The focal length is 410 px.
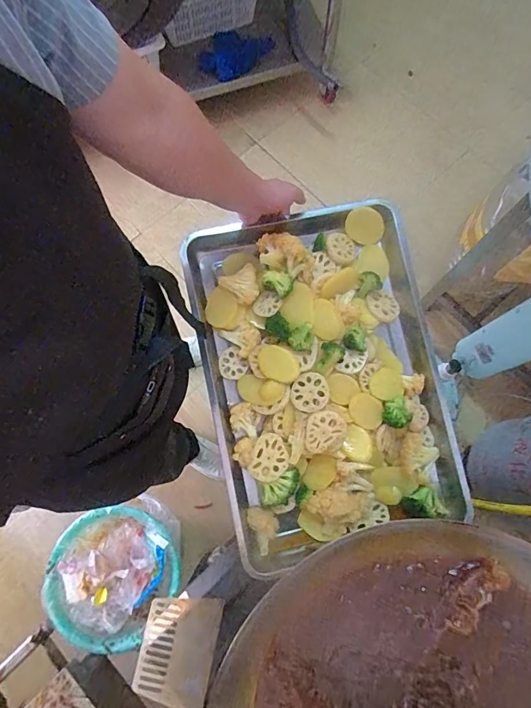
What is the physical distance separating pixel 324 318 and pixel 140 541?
2.372 ft

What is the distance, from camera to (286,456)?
26.23 inches

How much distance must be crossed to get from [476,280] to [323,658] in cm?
89.5

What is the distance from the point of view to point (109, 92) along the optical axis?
0.322m

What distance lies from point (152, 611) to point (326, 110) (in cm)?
135.9

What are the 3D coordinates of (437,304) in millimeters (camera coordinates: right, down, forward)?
(489, -141, 1184)

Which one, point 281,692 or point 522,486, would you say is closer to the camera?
point 281,692

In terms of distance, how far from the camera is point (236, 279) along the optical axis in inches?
27.28

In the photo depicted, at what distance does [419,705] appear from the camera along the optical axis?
538 mm

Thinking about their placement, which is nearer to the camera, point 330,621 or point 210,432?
point 330,621

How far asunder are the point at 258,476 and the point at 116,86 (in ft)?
1.778

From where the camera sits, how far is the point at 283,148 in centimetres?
139.8

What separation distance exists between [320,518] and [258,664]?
217 mm

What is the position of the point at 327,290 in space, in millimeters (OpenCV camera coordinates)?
(104, -107, 695)

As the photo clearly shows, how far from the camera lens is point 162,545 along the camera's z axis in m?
0.978

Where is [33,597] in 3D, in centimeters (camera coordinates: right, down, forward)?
(-67.5, 70.9, 120.6)

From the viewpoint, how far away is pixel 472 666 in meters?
0.544

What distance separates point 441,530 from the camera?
1.851ft

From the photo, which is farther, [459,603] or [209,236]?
[209,236]

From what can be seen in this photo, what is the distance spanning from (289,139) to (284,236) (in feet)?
2.893

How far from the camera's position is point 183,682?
63.4 centimetres

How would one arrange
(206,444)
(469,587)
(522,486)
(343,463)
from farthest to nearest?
(206,444) > (522,486) > (343,463) > (469,587)

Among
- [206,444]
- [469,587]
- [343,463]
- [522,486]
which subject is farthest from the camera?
[206,444]
